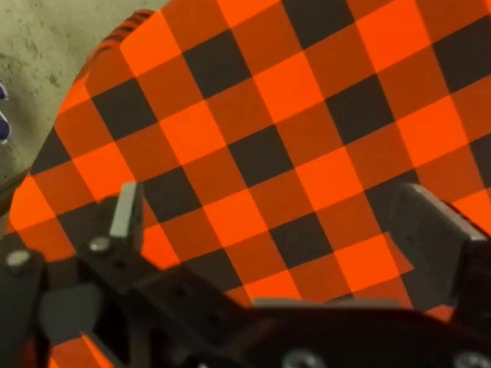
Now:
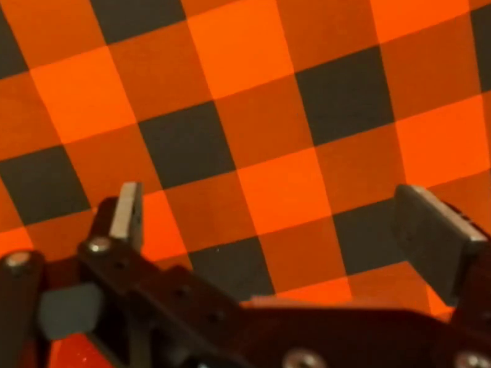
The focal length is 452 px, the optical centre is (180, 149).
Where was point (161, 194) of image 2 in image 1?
hidden
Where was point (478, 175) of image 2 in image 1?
[395, 282]
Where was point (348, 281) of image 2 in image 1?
hidden
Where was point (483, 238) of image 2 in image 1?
on the gripper
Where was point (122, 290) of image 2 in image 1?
on the gripper
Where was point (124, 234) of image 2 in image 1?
on the gripper
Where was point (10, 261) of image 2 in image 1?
on the gripper
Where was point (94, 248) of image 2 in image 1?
on the gripper
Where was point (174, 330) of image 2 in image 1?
on the gripper
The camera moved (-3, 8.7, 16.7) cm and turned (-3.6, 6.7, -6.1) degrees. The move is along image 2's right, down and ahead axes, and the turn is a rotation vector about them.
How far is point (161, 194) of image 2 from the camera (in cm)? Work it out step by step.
Match in image 1: hidden, so can't triangulate
Depth ≈ 23.9 cm
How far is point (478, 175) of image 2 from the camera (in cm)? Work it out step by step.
Match in image 1: (395, 282)
Lens distortion: small
With the camera's turn undone = (395, 282) rotated by (3.6, -6.7, 6.1) degrees = (318, 264)
Shift in x = 318 - 478 = -160 px
Pixels from centre = 318 - 180 = 138 px
Depth = (focal length * move right - pixels from centre * move ahead) / shift = (452 * (-3) - 138 * 16.7) / (-160) = (-1356 - 2304.6) / (-160) = -3660.6 / (-160) = 22.9 cm
